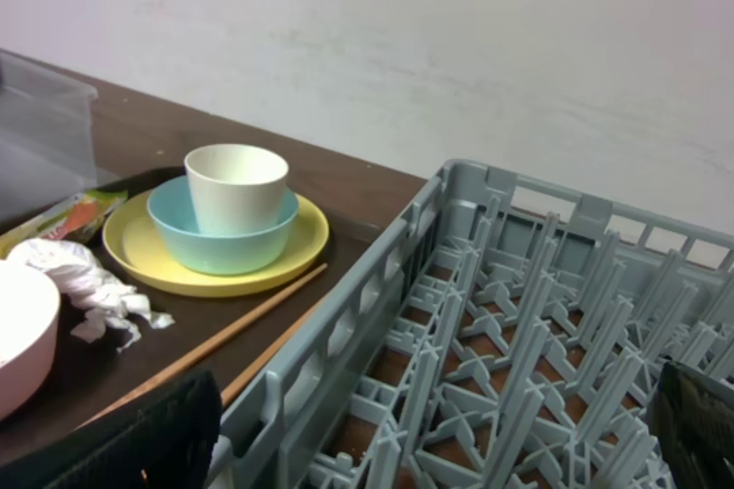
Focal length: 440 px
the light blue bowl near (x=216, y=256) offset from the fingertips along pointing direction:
236 mm.
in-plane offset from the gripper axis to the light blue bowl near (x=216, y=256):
167 mm left and 81 mm down.
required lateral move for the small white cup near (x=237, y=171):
Left.
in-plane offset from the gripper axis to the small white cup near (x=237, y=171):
162 mm left and 28 mm down.
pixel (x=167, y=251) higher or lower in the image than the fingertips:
Higher.
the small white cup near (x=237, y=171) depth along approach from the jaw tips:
287 mm.
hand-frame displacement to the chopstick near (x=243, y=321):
137 mm left, 116 mm down and 198 mm forward.
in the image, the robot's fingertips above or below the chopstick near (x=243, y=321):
Below.
